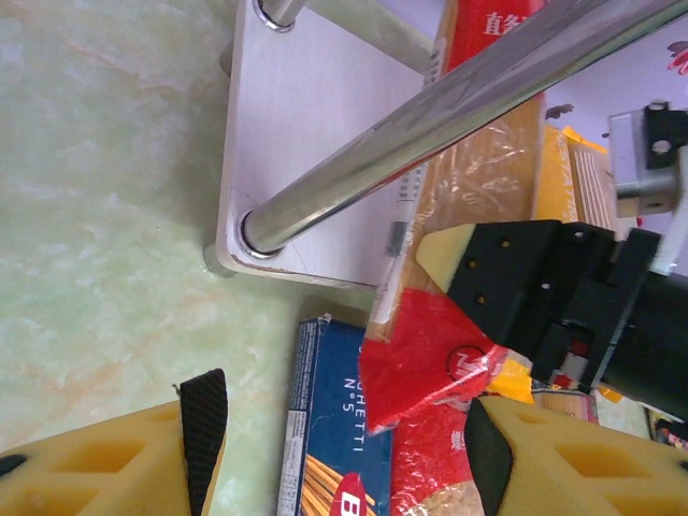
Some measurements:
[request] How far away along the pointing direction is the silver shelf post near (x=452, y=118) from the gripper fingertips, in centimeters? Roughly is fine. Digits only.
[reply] 6
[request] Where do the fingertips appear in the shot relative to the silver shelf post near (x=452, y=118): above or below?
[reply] below
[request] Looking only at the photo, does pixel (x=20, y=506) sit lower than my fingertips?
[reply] yes
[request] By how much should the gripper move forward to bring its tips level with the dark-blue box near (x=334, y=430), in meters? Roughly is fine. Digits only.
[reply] 0.11
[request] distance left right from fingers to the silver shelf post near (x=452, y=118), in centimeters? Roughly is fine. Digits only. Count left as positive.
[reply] -3
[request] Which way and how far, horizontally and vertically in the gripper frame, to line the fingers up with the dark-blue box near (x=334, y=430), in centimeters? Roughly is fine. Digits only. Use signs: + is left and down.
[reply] (1, 15)
